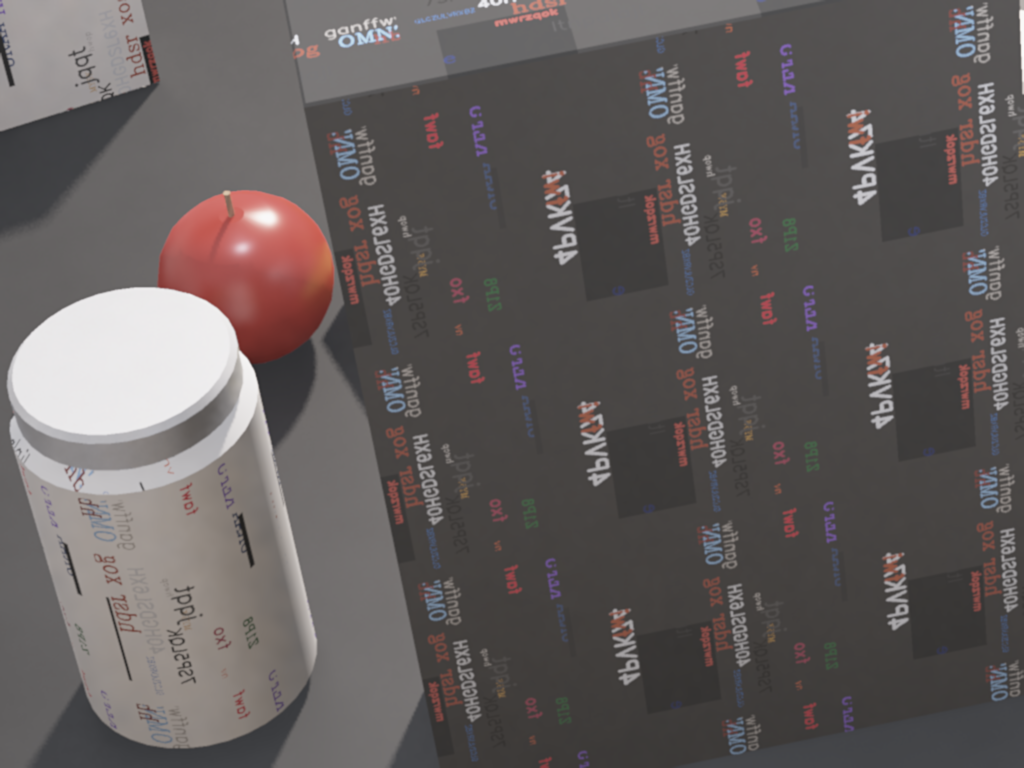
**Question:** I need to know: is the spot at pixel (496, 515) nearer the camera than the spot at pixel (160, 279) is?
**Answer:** Yes.

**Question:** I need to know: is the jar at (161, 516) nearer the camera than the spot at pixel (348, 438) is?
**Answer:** Yes.

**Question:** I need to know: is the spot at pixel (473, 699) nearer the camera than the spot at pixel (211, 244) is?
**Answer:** Yes.

